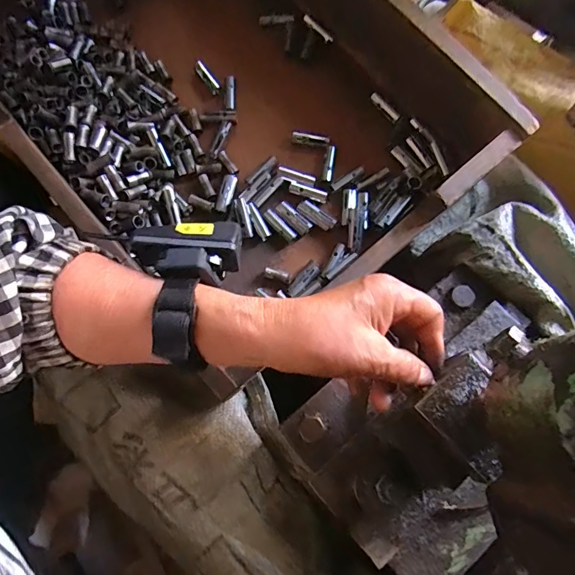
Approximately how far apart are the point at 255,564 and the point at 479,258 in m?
0.30

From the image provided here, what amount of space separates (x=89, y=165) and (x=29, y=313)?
17.4cm

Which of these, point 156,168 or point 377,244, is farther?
point 156,168

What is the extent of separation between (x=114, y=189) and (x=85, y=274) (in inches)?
5.67

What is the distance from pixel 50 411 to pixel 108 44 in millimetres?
405

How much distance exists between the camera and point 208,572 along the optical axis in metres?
0.34

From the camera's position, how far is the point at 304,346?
24.7cm

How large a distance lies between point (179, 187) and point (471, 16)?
0.39 meters

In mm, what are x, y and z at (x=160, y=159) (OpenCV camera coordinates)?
(-121, -122, 405)

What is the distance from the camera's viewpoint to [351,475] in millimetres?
308

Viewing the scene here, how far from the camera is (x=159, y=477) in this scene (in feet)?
1.15

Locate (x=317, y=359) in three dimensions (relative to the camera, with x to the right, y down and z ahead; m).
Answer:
(0.018, 0.042, 0.250)

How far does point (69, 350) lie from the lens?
271 millimetres

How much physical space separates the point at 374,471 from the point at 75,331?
222 mm

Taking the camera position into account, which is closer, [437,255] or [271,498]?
[271,498]

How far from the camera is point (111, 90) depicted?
0.41 m

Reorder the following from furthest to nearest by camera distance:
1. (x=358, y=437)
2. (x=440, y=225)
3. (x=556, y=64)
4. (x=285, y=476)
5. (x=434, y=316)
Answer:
(x=556, y=64) → (x=440, y=225) → (x=285, y=476) → (x=358, y=437) → (x=434, y=316)

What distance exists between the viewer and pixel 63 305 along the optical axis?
25.6 cm

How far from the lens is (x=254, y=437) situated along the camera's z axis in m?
0.36

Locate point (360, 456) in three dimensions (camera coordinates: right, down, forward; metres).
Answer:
(0.053, 0.123, 0.311)

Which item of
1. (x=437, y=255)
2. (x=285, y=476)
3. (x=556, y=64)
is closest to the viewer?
(x=285, y=476)

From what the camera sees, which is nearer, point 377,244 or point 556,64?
point 377,244

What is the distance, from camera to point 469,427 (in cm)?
26.2
